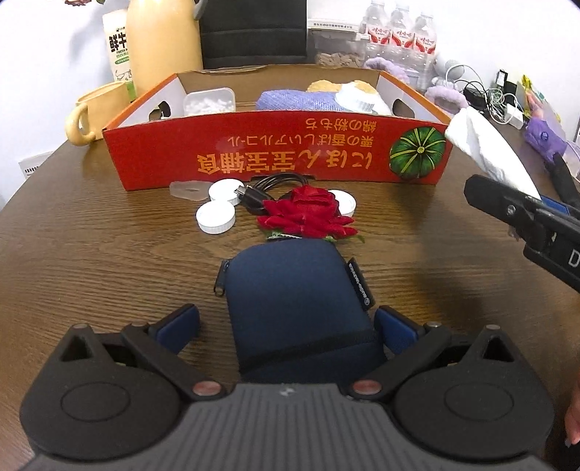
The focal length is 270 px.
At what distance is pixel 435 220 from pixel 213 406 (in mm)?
225

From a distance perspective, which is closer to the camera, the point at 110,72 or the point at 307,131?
the point at 307,131

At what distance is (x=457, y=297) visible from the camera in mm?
162

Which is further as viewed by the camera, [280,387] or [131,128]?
[131,128]

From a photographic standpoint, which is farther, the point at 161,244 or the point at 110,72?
the point at 110,72

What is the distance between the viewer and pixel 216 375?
0.423 ft

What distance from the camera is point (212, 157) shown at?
8.69 inches

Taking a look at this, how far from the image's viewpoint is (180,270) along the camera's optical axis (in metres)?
0.18

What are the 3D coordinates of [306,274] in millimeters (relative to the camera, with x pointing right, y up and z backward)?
(8, -20, -139)

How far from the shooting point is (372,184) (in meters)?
0.25

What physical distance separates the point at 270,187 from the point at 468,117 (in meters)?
0.17

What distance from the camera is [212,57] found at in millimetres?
481

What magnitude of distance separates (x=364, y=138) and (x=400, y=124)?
34mm

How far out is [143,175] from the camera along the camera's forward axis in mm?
227

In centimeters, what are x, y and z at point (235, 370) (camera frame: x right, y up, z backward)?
(-2.9, -7.2, -13.1)

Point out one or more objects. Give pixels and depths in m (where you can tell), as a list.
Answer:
- red box [274, 154]: 0.223 m
- dark blue zip pouch [295, 300]: 0.128 m
- yellow mug [91, 113]: 0.313 m
- black cable [260, 192]

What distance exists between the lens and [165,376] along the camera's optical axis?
0.06m

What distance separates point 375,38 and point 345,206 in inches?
20.73
